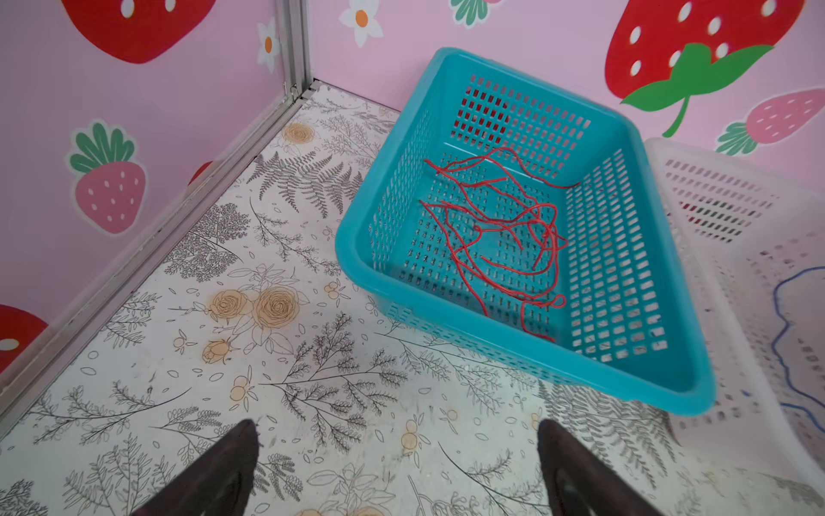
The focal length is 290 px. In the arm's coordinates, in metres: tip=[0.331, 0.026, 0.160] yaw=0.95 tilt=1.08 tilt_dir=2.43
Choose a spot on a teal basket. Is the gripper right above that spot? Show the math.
Teal basket: at (628, 348)
Spot straight below the gripper: (362, 464)
Offset right in the picture ~ 0.205 m
Offset up in the picture ~ 0.072 m
Picture right, in the arm's axes = (cos(yaw), sin(yaw)) = (cos(0.95), sin(0.95)) = (0.582, 0.813)
Picture up, in the arm's axes = (-sin(yaw), cos(yaw)) = (-0.813, 0.582)
Move = offset right * picture right + offset up * picture up = 0.205 * (0.582, 0.813) + 0.072 * (-0.813, 0.582) = (0.061, 0.209) m
Target = tip + move = (0.331, 0.026) + (0.061, 0.209) = (0.392, 0.235) m
Length of the move = sqrt(0.061**2 + 0.209**2) = 0.218 m
Lined up (within 0.02 m)? 0.218 >= 0.02, so no
